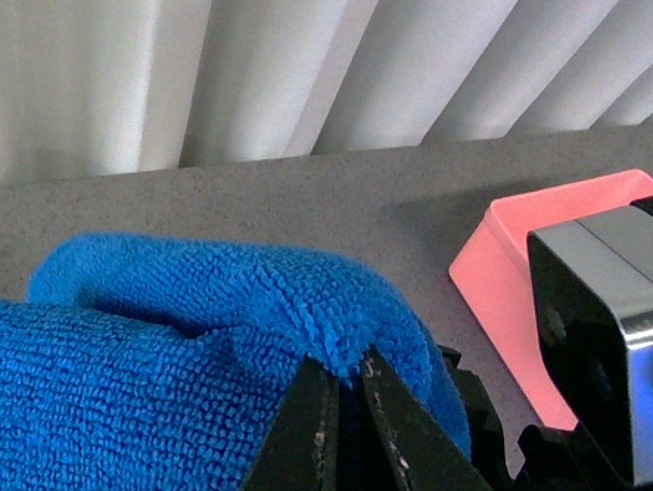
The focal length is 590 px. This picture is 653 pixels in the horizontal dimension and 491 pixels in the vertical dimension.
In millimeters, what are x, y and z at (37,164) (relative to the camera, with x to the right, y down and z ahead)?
(-278, -78, 546)

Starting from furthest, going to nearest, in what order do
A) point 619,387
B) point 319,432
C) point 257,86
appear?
point 257,86, point 619,387, point 319,432

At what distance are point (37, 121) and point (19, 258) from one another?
5.00 inches

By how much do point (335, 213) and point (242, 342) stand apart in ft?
1.744

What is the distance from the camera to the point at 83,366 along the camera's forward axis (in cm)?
10.8

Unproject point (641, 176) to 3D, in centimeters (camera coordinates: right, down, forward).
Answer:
(35.7, -7.9, 69.1)

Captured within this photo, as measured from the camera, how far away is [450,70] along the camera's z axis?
0.653 metres

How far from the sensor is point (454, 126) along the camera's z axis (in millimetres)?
792

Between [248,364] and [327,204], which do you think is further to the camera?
[327,204]

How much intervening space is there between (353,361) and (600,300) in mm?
59

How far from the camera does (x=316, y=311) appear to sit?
0.315 ft

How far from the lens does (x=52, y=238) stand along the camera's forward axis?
499 mm

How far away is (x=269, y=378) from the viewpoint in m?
0.098

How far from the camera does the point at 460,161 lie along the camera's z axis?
0.759 metres

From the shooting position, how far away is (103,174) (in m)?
0.561

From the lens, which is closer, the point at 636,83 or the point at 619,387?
the point at 619,387

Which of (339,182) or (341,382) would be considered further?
(339,182)

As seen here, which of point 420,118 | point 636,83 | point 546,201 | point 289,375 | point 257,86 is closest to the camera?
point 289,375

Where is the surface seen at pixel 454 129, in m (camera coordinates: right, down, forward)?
(0.169, -0.155, 0.796)

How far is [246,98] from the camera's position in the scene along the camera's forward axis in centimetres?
58.1

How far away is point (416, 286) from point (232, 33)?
301 millimetres

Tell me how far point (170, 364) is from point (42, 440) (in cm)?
3.0

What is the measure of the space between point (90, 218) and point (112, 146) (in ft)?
0.246
